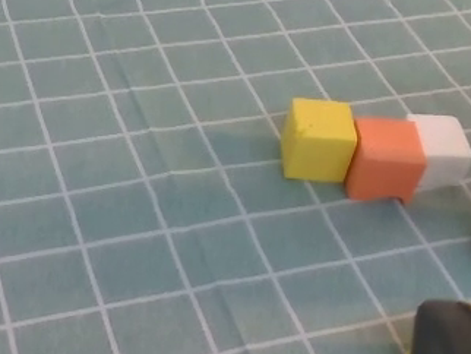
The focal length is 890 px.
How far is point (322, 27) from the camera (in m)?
0.660
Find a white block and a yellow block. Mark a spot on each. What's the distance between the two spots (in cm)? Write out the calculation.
White block: pixel (446, 148), depth ≈ 52.8 cm
Yellow block: pixel (321, 136), depth ≈ 51.2 cm
Offset across the image ≈ 7.7 cm
Depth offset = 52.8 - 51.2 = 1.6 cm
Distance = √(offset across the image² + depth offset²) = √(7.7² + 1.6²) = 7.9 cm
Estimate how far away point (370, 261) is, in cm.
49.7
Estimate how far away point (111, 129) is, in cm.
55.2
